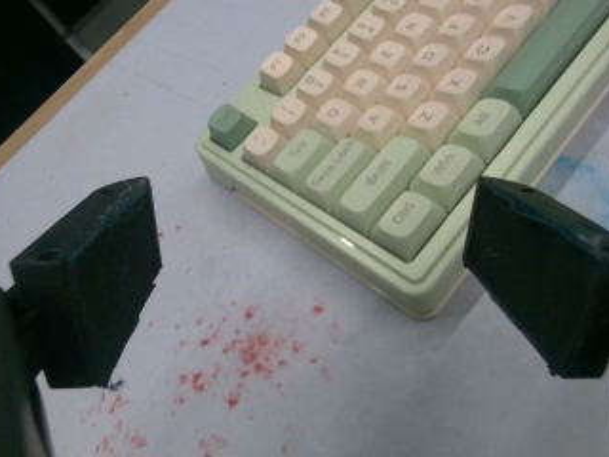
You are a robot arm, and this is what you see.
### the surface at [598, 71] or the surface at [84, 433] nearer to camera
surface at [598, 71]

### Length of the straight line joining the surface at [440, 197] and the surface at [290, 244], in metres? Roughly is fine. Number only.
0.07

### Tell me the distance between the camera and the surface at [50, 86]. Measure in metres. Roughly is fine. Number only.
1.46

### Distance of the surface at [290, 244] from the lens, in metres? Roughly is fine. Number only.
0.19

